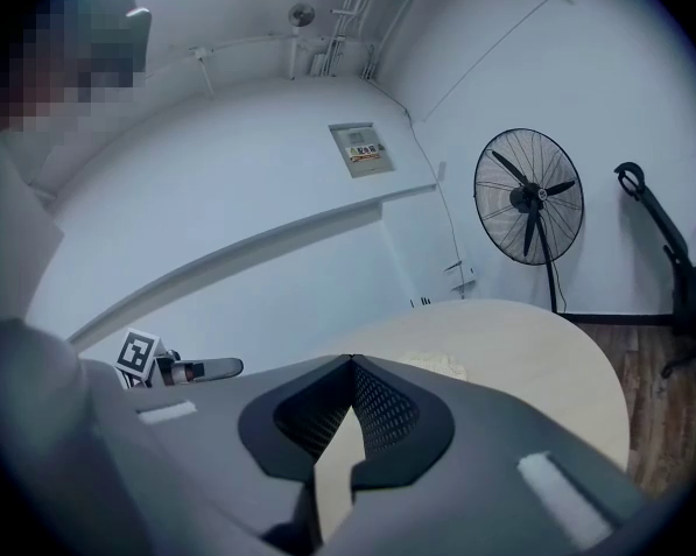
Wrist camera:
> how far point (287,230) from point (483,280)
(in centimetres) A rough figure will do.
171 cm.
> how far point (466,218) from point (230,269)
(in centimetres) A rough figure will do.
191 cm.
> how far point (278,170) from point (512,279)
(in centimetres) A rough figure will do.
198 cm.
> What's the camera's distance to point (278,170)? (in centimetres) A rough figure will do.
106 cm.
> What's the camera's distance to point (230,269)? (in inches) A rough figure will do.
43 in.
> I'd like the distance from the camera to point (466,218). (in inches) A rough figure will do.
51 in.
